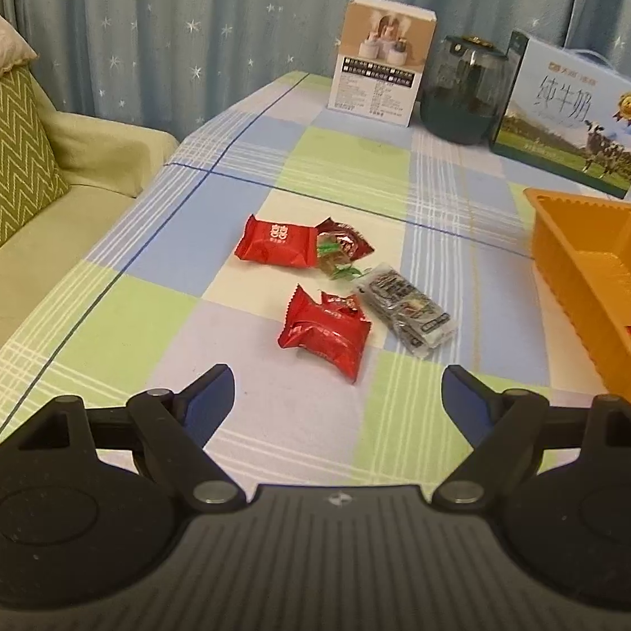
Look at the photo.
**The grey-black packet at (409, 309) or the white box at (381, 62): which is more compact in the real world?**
The grey-black packet.

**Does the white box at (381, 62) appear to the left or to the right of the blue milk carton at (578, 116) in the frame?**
Left.

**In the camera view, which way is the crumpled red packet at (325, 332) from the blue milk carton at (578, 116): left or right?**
Left.

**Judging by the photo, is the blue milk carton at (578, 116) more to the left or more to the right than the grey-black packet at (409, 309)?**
Right.

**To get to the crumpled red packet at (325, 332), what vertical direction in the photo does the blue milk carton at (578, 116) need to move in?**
Down.

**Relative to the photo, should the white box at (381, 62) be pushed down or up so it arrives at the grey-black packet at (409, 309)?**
Down.

